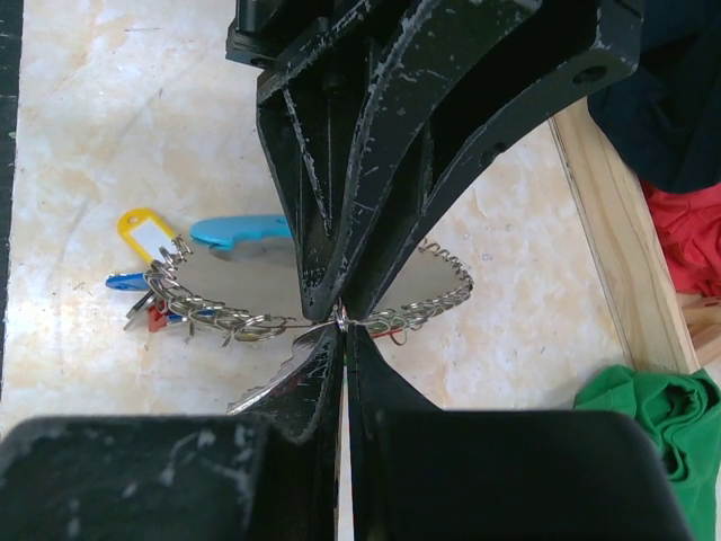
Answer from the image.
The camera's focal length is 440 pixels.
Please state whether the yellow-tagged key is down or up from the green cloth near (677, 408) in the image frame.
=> Up.
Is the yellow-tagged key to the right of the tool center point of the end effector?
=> No.
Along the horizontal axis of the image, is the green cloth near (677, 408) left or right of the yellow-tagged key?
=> Right.
